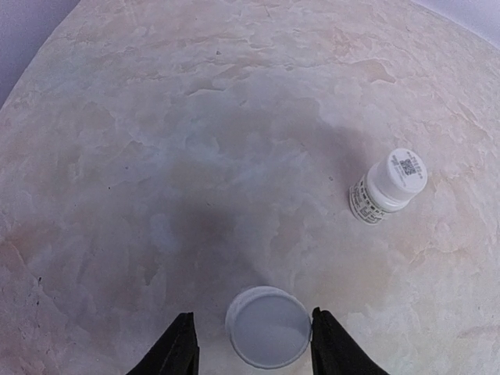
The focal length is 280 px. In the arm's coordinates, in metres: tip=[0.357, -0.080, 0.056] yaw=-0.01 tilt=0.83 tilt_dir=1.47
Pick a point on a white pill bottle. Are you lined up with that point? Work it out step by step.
White pill bottle: pixel (396, 179)
Going straight down, the gripper lands at: (254, 324)
Offset right in the picture: about 0.070 m
Offset up in the picture: about 0.060 m
Picture right, in the arm's axes = (cos(yaw), sin(yaw)) = (cos(-0.01), sin(-0.01)) = (1.000, -0.010)
Picture up, in the arm's axes = (-sin(yaw), cos(yaw)) = (0.010, 1.000)
Move = offset right * picture right + offset up * picture up = 0.070 * (1.000, -0.010) + 0.060 * (0.010, 1.000) = (0.071, 0.059) m
Goal = tip + move = (0.357, -0.080) + (0.071, 0.059) = (0.428, -0.021) m
Distance to move = sqrt(0.071^2 + 0.059^2) = 0.092 m
Lined up (within 0.02 m)? 0.092 >= 0.02, so no
